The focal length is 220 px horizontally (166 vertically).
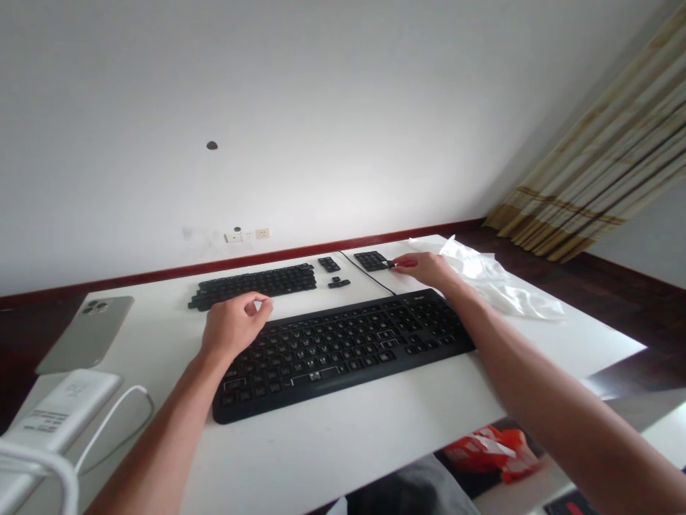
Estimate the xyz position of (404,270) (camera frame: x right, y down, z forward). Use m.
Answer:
(0.127, 0.037, 0.507)

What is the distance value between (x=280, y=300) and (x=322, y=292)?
0.087 m

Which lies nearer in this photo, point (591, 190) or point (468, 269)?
point (468, 269)

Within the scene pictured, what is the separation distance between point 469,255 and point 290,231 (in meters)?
1.022

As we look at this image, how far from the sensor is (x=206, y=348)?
26.5 cm

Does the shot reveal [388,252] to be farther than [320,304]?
Yes

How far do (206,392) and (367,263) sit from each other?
0.429m

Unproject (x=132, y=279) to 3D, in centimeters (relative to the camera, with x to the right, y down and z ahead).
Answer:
(-135.8, 19.4, 121.9)

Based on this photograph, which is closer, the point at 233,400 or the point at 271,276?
the point at 233,400

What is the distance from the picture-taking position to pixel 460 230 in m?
2.292

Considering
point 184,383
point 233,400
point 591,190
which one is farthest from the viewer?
point 591,190

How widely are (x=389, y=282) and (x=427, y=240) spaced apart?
24.3 centimetres

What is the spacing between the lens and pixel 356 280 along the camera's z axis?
499 millimetres

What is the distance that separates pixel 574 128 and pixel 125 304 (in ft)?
8.210

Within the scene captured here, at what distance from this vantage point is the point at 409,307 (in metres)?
0.439

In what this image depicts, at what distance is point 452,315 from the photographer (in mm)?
441

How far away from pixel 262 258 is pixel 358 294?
115.0 cm

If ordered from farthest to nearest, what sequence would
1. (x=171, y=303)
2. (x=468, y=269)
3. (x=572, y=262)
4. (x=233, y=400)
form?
(x=572, y=262) > (x=468, y=269) > (x=171, y=303) > (x=233, y=400)

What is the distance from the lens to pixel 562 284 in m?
1.750

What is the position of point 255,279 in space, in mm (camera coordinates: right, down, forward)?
(-190, 64, 455)

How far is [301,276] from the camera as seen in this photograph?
1.587ft

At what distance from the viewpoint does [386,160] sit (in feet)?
4.611

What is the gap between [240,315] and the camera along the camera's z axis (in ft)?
0.972
